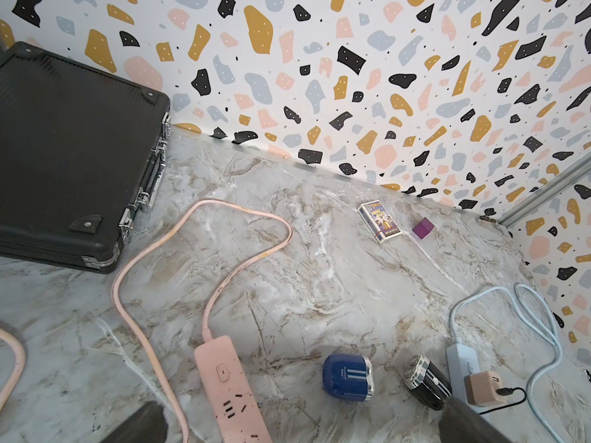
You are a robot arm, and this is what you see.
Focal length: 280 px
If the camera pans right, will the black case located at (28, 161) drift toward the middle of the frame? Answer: No.
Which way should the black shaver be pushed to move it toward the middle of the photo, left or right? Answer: Left.
